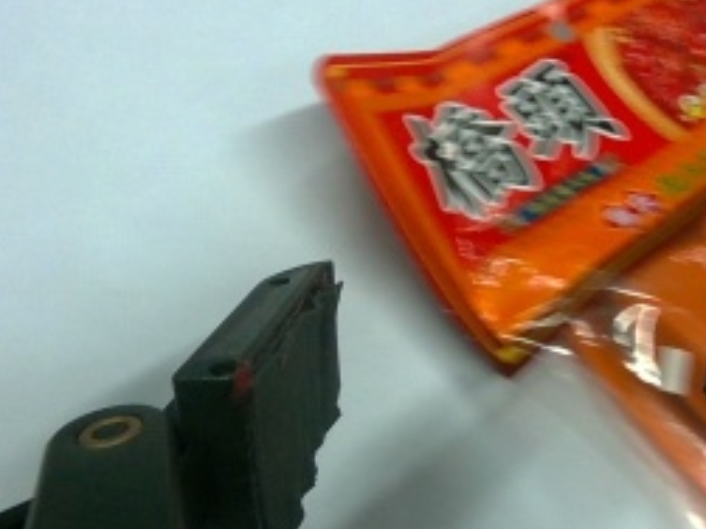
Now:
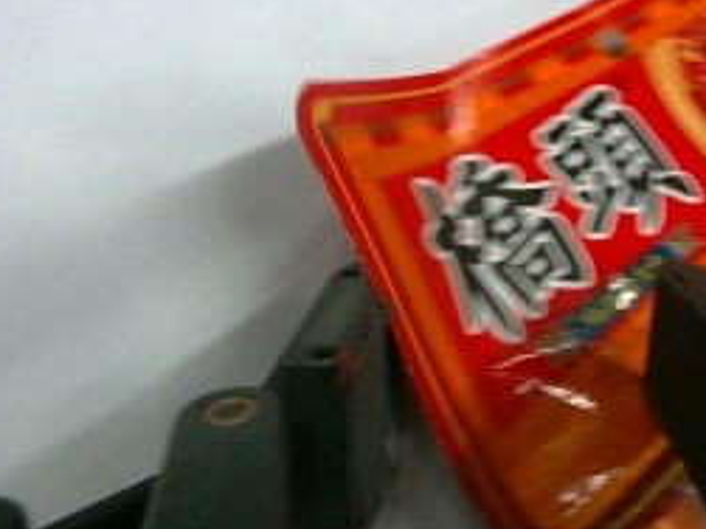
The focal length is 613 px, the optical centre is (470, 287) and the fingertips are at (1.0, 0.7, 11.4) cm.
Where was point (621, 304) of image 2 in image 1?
[560, 202]
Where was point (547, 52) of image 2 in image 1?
[509, 36]
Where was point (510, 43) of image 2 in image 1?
[482, 30]
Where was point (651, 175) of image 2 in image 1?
[586, 120]
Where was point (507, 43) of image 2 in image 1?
[480, 30]
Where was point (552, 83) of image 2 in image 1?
[512, 56]
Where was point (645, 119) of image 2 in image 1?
[585, 82]
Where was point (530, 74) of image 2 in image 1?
[495, 50]
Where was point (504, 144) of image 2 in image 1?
[476, 95]
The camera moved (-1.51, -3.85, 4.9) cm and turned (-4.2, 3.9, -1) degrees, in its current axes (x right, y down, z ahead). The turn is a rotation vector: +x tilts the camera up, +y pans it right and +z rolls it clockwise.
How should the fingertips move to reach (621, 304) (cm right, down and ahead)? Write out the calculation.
Same point in image 1: (560, 202)
Lens distortion: small
With the camera's turn undone = (560, 202) rotated by (4.2, -3.9, 1) degrees = (520, 158)
Parallax in y = 158 - 304 = -146 px
Pixels from centre = 158 - 287 = -129 px
Depth = (focal length · move down - pixels from centre · move ahead) / parallax = (613 · (-3.85) - (-129) · 4.9) / (-146) = (-2360.05 - (-632.1)) / (-146) = -1727.95 / (-146) = 11.8 cm
Right of the camera = (x - centre x) · depth / focal length = (621 - 470) · 11.8 / 613 = 2.9 cm
Down from the camera = (y - centre y) · depth / focal length = (304 - 287) · 11.8 / 613 = 0.3 cm
Offset = (right, down, depth) - fingertips = (2.9, 0.3, 11.8) - (1.0, 0.7, 11.4) = (1.9, -0.4, 0.4) cm
Between the fingers? maybe
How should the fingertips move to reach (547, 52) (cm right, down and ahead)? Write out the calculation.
Same point in image 1: (509, 36)
Lens distortion: small
With the camera's turn undone = (509, 36) rotated by (4.2, -3.9, 1) degrees = (473, -17)
Parallax in x = 473 - 547 = -74 px
Pixels from centre = 473 - 470 = 3 px
Depth = (focal length · move right - pixels from centre · move ahead) / parallax = (613 · (-1.51) - 3 · 4.9) / (-74) = (-925.63 - 14.7) / (-74) = -940.33 / (-74) = 12.7 cm
Right of the camera = (x - centre x) · depth / focal length = (547 - 470) · 12.7 / 613 = 1.6 cm
Down from the camera = (y - centre y) · depth / focal length = (52 - 287) · 12.7 / 613 = -4.9 cm
Offset = (right, down, depth) - fingertips = (1.6, -4.9, 12.7) - (1.0, 0.7, 11.4) = (0.6, -5.6, 1.3) cm
Between the fingers? no
